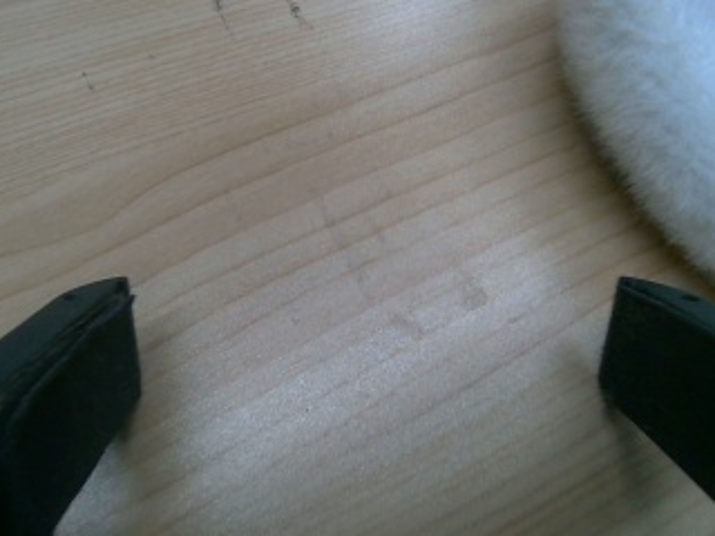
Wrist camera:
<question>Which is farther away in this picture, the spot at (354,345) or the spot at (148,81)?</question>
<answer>the spot at (148,81)</answer>
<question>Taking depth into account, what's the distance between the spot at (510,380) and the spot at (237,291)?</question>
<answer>67 mm</answer>
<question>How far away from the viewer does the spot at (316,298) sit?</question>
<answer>118 mm</answer>
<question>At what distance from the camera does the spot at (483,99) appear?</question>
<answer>144 mm</answer>
